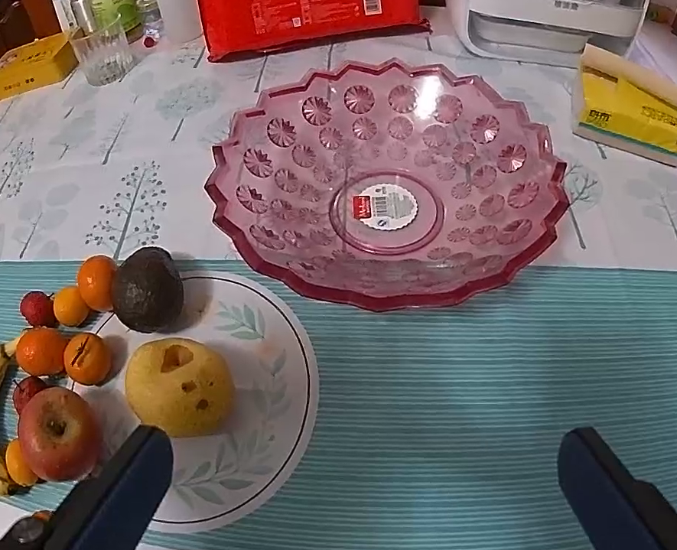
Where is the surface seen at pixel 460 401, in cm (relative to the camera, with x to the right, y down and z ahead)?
(8.3, 8.6, 30.3)

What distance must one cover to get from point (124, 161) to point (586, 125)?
1.649 feet

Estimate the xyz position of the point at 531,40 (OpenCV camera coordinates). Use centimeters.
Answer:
(24.4, -30.7, 51.3)

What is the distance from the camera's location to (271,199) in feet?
1.223

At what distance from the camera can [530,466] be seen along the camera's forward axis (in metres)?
0.273

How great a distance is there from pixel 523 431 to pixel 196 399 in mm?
214

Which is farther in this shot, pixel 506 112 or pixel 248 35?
pixel 248 35

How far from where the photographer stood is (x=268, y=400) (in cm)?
31.2

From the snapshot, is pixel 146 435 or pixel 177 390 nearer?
pixel 146 435

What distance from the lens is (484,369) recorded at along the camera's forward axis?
0.315m

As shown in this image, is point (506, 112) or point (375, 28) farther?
point (375, 28)

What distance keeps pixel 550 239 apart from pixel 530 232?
0.026 metres

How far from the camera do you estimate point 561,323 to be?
0.330 m

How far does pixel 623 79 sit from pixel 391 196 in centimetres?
29.5

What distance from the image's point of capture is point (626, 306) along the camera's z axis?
0.333 m

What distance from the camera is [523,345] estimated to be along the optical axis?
0.322 m

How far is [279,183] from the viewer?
387 mm

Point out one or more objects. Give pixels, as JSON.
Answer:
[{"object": "lone mandarin", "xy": [41, 515]}]
